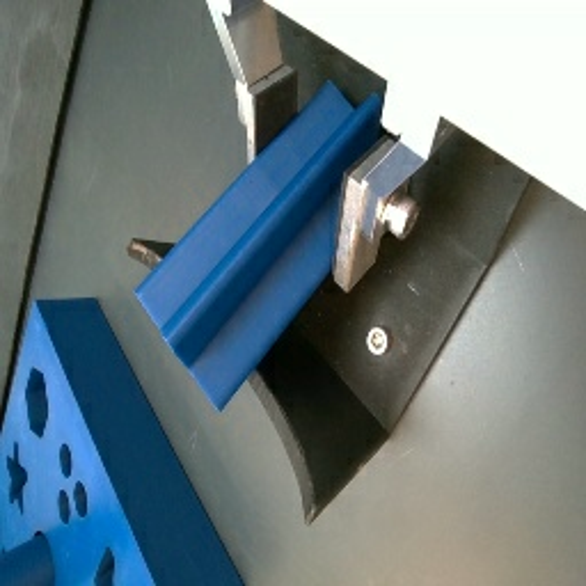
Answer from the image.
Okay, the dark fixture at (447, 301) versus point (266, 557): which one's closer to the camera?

the dark fixture at (447, 301)

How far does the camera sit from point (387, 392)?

16.7cm

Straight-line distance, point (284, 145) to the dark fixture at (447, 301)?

8.5cm

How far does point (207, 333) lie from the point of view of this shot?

13.1cm

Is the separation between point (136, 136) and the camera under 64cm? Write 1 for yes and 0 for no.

1

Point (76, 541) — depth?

24.9cm

